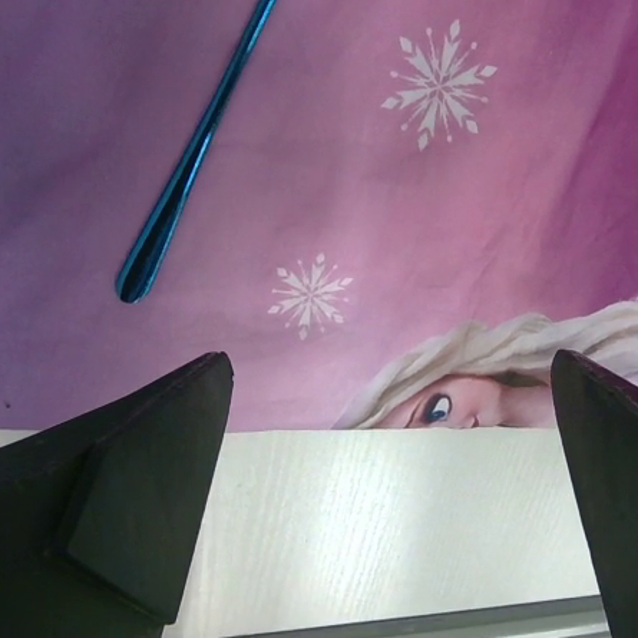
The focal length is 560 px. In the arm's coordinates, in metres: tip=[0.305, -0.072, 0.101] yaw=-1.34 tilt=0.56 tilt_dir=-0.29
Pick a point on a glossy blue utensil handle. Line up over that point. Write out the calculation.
Glossy blue utensil handle: at (138, 275)
Spot straight below the gripper: (329, 267)
Error right in the image ≈ -0.071 m
Error up in the image ≈ 0.004 m
Image right, in the arm's axes = (cos(yaw), sin(yaw)) = (cos(-1.34), sin(-1.34)) = (0.229, -0.973)
Image up, in the arm's axes = (-sin(yaw), cos(yaw)) = (0.973, 0.229)
Move = error right · image right + error up · image up = -0.071 · (0.229, -0.973) + 0.004 · (0.973, 0.229) = (-0.012, 0.070) m
New position = tip + move = (0.305, -0.072) + (-0.012, 0.070) = (0.293, -0.002) m
Length of the move = √((-0.012)² + 0.070²) = 0.071 m
Lined up before the move (within 0.02 m)? 0.071 ≥ 0.02, so no
